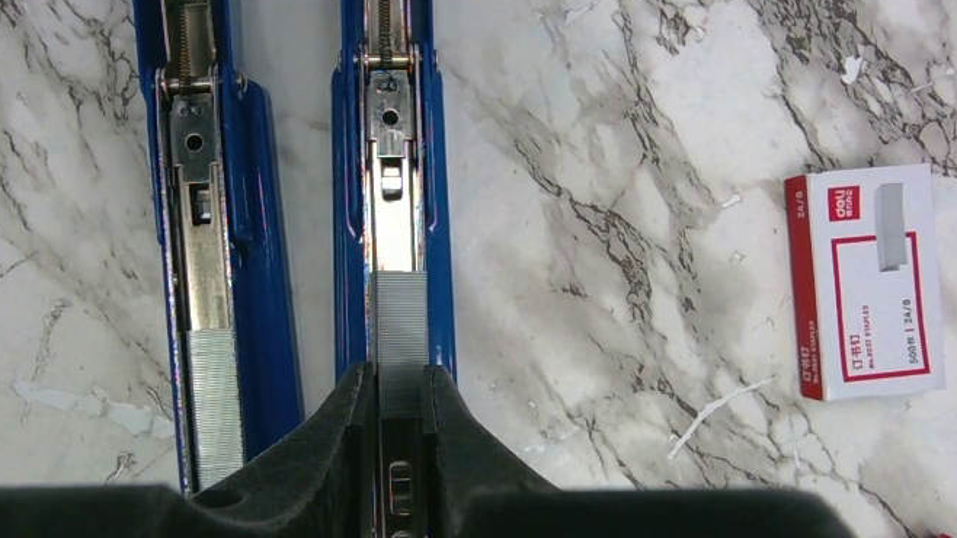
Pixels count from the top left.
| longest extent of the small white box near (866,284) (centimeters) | 6.7 |
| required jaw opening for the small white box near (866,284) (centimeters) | 4.2 |
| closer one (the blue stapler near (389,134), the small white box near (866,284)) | blue stapler |
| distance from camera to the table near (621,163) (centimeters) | 19.1 |
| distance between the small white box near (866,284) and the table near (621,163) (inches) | 3.2 |
